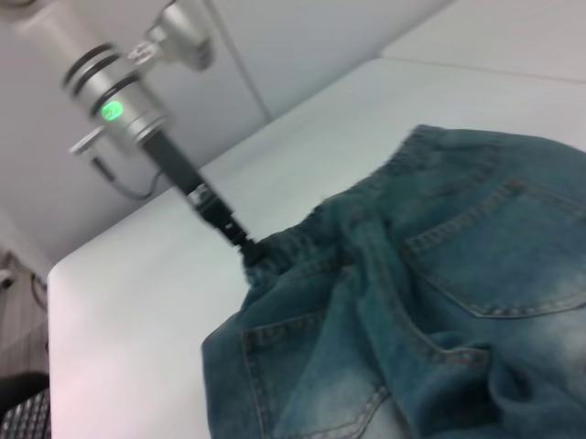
Question: Give me the depth of point (x=559, y=122). (Unit: millimetres) Digits only.
Answer: 507

Question: Give me the depth of point (x=55, y=296). (Unit: millimetres) Digits only.
Answer: 725

Question: Give me the depth of point (x=48, y=161). (Unit: millimetres) Digits only.
Answer: 765

Question: Give me the depth of point (x=558, y=306). (Unit: millimetres) Digits only.
Answer: 341

Question: Give me the depth of point (x=72, y=362). (Unit: millimetres) Digits only.
Answer: 569

